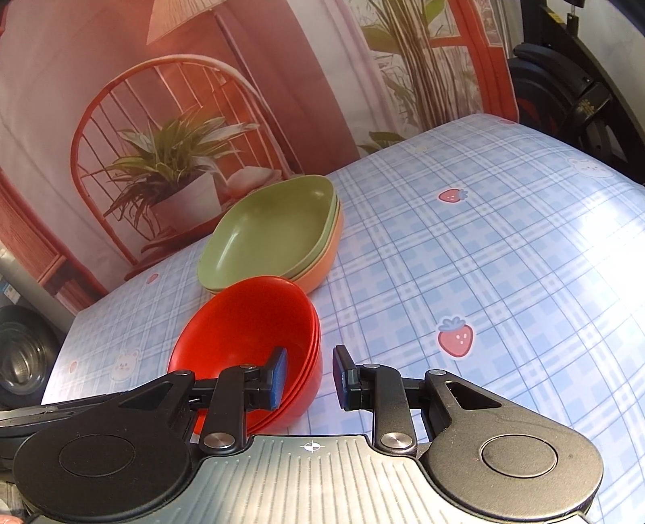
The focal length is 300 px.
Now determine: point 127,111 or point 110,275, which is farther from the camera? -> Point 110,275.
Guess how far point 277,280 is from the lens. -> 0.181 meters.
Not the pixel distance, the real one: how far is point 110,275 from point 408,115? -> 0.740 meters.
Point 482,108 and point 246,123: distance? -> 0.464 meters.
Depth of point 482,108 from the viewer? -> 0.461 meters.
